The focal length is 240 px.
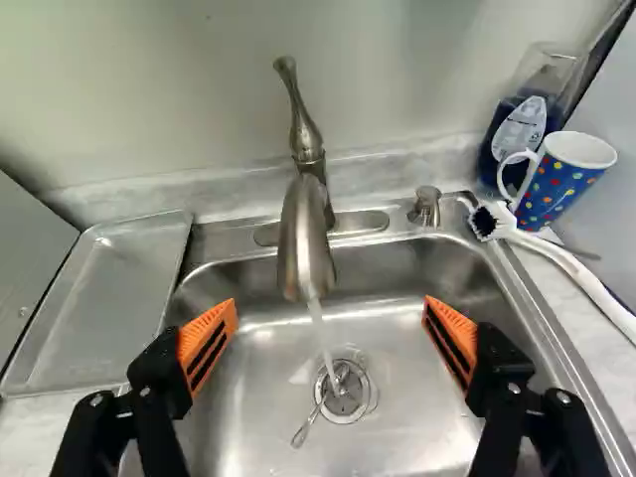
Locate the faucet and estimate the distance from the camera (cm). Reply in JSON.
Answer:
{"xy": [303, 238], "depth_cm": 19.3}

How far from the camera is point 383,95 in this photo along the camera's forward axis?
0.381 m

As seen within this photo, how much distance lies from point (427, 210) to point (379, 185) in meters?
0.113

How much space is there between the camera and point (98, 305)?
393mm

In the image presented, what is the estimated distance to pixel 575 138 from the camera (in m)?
0.329

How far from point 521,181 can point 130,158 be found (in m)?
0.683

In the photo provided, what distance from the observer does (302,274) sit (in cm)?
18.9

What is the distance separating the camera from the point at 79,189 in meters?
0.449

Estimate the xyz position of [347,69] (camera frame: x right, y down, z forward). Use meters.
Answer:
(0.029, -0.264, 0.347)

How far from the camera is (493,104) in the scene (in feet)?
1.325

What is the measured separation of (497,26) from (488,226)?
0.921 feet

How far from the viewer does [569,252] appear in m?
0.355

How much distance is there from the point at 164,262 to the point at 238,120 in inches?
11.18

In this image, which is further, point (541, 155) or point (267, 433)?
point (267, 433)

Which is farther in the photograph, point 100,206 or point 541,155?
point 100,206

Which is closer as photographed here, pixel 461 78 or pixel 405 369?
pixel 461 78

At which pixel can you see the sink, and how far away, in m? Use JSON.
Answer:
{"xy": [417, 338], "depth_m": 0.518}

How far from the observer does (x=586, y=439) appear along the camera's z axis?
81 millimetres

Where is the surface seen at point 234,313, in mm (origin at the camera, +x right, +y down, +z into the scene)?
(-72, 51, 183)
